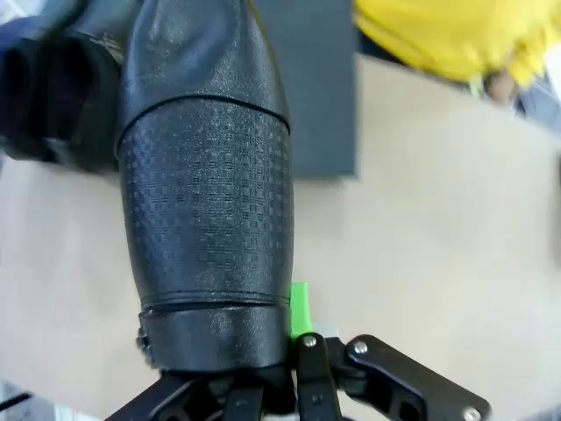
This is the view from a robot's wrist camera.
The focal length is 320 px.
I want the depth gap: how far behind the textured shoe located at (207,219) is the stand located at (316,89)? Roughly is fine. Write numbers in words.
twenty-five centimetres
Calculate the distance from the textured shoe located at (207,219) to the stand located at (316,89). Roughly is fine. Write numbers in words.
thirty centimetres
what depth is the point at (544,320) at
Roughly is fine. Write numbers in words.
forty-four centimetres
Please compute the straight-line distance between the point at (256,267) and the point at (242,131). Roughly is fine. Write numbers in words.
four centimetres
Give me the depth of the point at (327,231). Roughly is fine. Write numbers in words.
forty-one centimetres
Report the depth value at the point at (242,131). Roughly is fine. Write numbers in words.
ten centimetres
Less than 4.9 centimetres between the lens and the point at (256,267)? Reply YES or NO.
NO
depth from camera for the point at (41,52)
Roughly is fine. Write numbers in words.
twenty-two centimetres
